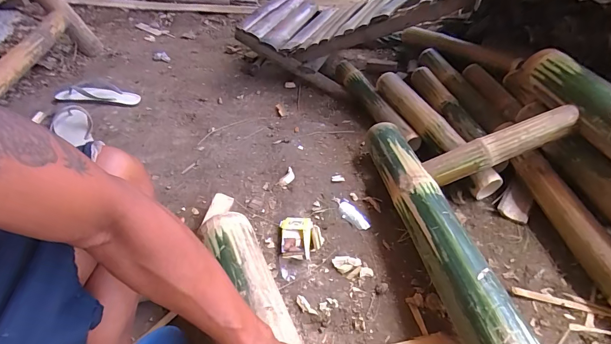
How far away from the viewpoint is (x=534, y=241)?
0.757 meters

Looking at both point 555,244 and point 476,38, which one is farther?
point 476,38

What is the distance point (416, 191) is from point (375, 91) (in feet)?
1.602

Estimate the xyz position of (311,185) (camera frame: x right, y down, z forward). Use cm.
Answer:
(1.6, 3.3, 86.5)

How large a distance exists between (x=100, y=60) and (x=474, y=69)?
139.6cm

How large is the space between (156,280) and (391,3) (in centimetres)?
120.4

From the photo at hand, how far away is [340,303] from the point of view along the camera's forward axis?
663 mm

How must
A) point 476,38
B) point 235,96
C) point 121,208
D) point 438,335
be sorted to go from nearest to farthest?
point 121,208, point 438,335, point 235,96, point 476,38

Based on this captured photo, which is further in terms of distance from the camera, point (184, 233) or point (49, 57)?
point (49, 57)

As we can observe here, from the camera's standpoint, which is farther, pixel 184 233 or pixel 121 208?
pixel 184 233

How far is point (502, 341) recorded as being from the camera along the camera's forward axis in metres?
0.488

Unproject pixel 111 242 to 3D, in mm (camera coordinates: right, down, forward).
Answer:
(-179, 65, 317)

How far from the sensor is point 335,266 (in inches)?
28.15

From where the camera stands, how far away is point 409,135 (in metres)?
0.940

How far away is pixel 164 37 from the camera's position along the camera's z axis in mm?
1592

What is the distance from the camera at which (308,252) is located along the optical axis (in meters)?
0.728

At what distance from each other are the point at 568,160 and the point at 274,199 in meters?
0.695

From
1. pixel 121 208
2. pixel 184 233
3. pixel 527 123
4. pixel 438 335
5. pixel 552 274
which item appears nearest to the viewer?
pixel 121 208

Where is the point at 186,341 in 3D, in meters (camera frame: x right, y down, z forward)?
(-0.210, 0.299, 0.605)

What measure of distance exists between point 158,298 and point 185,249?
0.199 feet

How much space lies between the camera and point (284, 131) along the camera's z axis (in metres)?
1.056

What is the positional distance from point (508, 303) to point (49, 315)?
0.599 m

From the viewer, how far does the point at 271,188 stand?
34.28 inches
